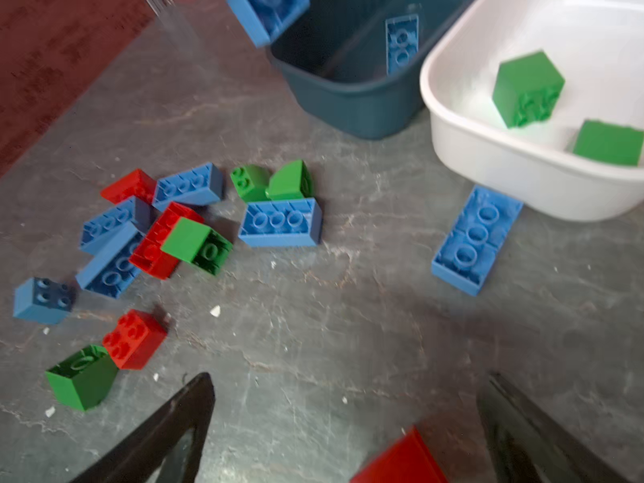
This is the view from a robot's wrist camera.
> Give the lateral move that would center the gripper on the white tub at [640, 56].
right: 25.1 cm
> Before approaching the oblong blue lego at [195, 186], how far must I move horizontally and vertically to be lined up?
left: 14.3 cm, up: 0.5 cm
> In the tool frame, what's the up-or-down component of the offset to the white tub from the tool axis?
up: 11.0 cm
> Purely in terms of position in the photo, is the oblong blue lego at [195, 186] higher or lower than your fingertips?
higher
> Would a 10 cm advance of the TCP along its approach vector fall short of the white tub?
yes
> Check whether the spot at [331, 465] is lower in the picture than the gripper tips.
yes
